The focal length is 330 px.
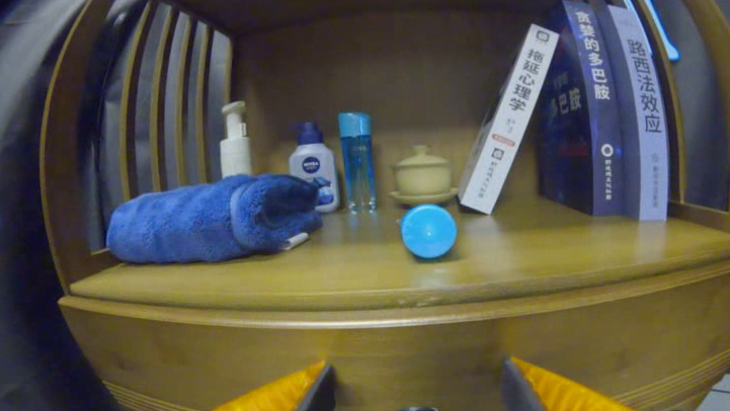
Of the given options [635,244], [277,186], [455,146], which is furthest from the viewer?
[455,146]

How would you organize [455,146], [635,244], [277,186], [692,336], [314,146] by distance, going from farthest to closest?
1. [455,146]
2. [314,146]
3. [277,186]
4. [635,244]
5. [692,336]

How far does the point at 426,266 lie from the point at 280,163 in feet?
1.242

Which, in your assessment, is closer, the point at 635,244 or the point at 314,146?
the point at 635,244

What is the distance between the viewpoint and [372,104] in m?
0.474

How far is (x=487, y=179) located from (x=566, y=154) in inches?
4.38

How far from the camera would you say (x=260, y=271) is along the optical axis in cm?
19.2

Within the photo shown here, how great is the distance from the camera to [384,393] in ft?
0.424

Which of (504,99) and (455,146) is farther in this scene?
(455,146)

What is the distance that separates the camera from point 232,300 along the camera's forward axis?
0.154m

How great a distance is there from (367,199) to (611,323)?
1.077 ft

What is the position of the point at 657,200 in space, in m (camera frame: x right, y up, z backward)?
(0.254, 0.015, -0.209)

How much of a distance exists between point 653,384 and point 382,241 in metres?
0.222

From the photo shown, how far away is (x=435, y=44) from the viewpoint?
17.83 inches

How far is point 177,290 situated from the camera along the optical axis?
0.168 metres

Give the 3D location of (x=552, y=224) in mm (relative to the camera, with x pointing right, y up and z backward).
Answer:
(154, -15, -242)

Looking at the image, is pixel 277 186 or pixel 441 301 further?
pixel 277 186

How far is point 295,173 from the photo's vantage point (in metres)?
0.422

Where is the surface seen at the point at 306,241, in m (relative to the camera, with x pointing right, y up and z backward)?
(-0.048, -0.032, -0.265)

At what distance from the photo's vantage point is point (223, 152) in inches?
15.89

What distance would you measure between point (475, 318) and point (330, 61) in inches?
18.80

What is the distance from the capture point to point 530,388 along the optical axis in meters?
0.096
